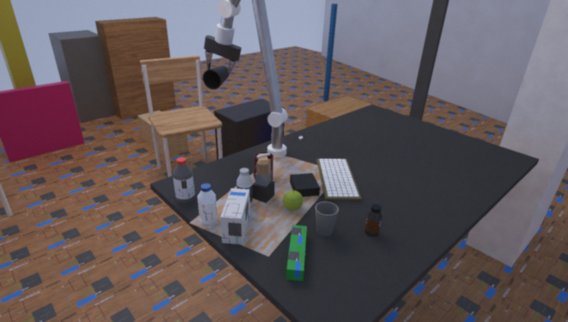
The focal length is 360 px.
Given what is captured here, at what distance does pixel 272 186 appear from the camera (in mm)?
1293

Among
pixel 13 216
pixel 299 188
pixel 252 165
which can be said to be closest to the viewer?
pixel 299 188

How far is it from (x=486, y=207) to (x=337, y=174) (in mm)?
546

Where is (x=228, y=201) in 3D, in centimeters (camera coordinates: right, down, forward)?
(-17.2, 12.4, 111.6)

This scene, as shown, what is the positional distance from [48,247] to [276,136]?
5.044 ft

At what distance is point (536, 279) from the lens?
198.3 centimetres

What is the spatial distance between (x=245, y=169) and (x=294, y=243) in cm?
31.2

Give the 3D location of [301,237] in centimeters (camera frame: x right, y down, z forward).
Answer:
(5.1, 22.5, 107.5)

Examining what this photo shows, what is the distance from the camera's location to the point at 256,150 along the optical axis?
1642 millimetres

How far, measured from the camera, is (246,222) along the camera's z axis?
3.772 feet

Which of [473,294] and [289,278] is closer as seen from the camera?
[289,278]

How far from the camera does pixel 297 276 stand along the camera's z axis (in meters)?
0.969

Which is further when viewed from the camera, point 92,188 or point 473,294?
point 92,188

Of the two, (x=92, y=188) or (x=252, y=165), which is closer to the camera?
(x=252, y=165)

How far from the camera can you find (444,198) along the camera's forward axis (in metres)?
1.349

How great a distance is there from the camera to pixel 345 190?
134.5cm

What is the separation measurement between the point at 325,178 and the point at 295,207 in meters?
0.247

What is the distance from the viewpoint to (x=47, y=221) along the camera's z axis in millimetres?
2281

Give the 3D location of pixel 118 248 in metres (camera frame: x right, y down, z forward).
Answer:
(-0.950, 0.503, 2.091)

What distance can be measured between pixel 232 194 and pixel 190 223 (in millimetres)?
180

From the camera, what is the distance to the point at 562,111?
165.4 cm

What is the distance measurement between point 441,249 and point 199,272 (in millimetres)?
1304

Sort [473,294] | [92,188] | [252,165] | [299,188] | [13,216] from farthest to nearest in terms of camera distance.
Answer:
[92,188] > [13,216] > [473,294] > [252,165] > [299,188]
